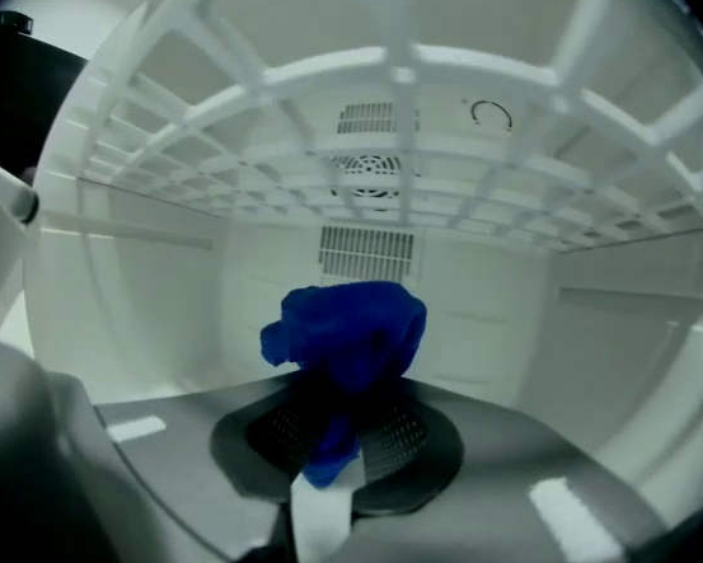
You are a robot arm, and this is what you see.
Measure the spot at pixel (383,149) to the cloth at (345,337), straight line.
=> about 7.3 cm
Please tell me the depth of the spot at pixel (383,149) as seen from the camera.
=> about 5.5 cm
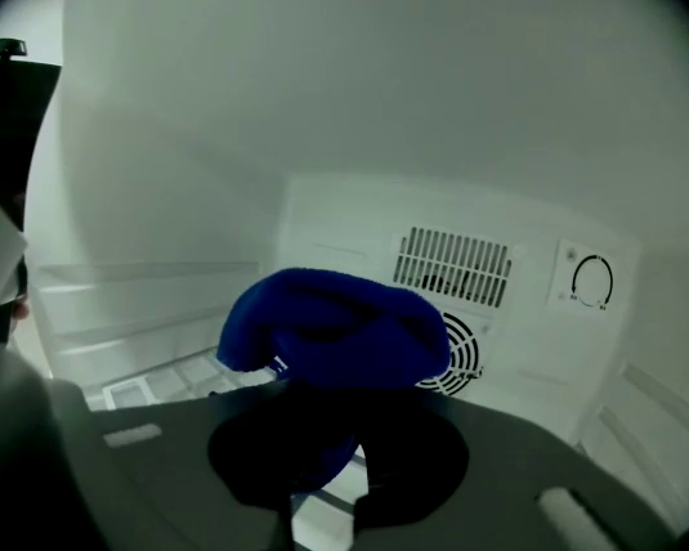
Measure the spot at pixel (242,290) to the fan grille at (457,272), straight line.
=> about 19.2 cm
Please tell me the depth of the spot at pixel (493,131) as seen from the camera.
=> about 7.0 cm
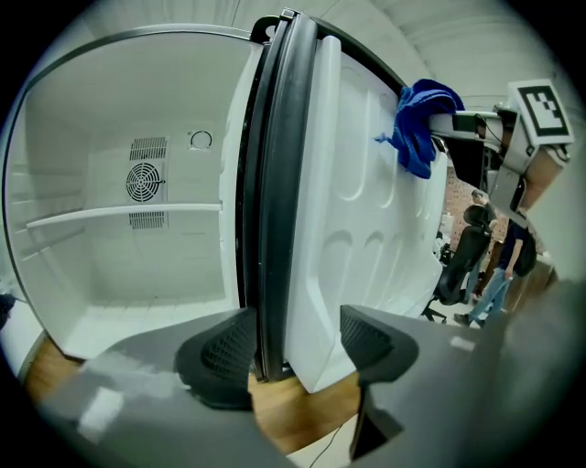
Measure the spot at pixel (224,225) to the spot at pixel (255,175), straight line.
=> about 6.5 cm
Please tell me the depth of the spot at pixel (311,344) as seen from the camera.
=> about 11.3 cm
